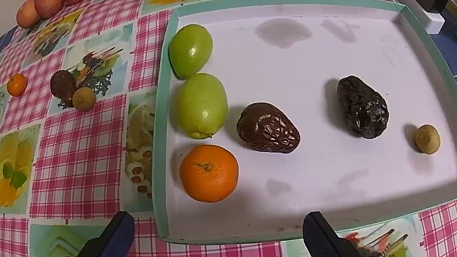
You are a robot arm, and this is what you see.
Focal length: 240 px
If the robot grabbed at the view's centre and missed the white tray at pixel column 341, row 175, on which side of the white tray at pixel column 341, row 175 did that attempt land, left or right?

left

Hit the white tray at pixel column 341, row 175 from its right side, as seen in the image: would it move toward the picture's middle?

yes

